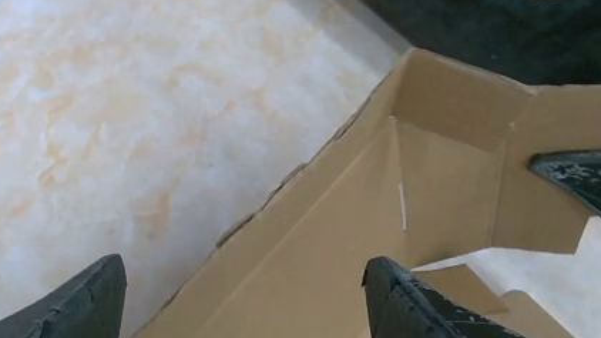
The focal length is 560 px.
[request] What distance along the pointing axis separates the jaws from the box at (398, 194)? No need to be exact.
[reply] about 16 cm
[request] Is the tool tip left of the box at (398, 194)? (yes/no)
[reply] yes
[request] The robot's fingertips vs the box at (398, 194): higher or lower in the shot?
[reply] lower
